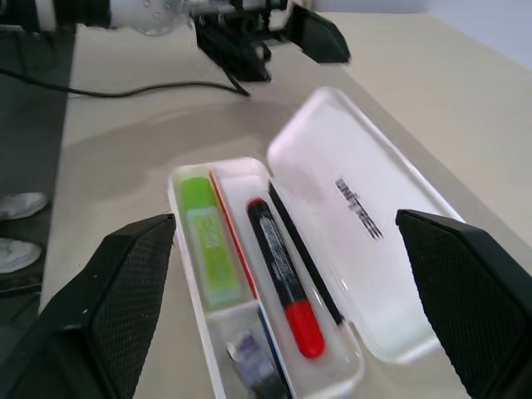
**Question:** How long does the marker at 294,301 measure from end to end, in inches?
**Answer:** Roughly 4.8 in.

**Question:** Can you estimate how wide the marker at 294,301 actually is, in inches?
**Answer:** Roughly 0.7 in.

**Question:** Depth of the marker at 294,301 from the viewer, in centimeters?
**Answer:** Roughly 21.0 cm.

